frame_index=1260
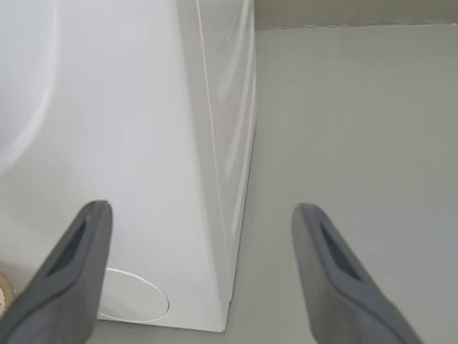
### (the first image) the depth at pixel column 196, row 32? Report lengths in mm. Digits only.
277

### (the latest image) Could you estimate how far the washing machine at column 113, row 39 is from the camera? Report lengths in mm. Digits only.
256

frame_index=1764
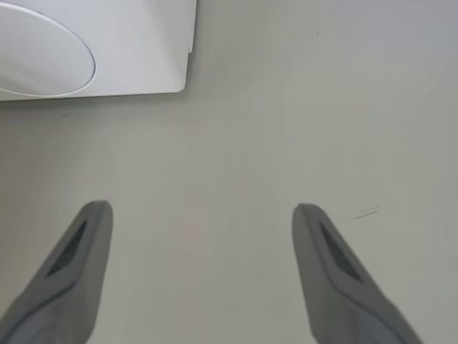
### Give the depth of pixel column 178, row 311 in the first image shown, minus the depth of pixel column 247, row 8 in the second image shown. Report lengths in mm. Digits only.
84

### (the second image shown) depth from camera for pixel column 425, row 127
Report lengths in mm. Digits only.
325

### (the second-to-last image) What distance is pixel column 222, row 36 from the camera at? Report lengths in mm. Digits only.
372

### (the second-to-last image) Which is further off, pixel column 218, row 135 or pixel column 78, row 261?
pixel column 218, row 135

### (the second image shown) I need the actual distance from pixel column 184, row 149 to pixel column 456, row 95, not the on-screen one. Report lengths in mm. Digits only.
198

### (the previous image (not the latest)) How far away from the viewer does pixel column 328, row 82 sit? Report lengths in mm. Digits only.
830

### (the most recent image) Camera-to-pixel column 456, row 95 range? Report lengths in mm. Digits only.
331

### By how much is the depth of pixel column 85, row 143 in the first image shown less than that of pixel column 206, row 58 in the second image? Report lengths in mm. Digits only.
50

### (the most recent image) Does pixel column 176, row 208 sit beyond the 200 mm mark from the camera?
Yep

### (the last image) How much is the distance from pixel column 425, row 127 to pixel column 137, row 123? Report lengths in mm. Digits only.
211

